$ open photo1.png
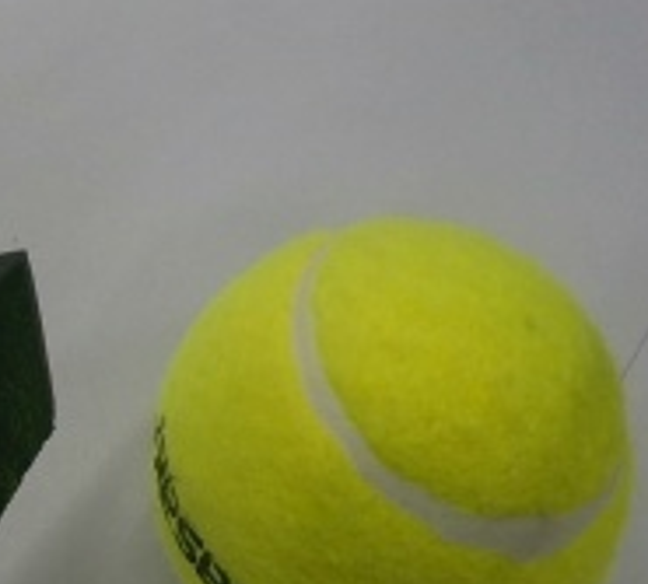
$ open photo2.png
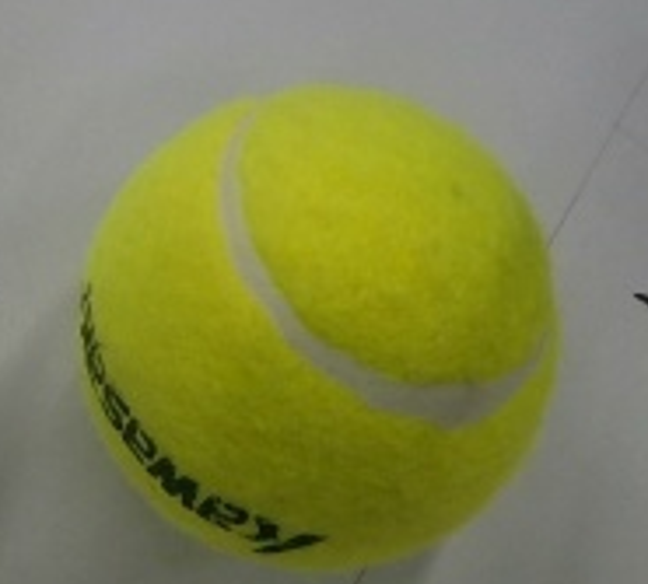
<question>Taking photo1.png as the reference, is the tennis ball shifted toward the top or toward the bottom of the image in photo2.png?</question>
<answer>toward the top</answer>
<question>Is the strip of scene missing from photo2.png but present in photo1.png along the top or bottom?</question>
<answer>top</answer>
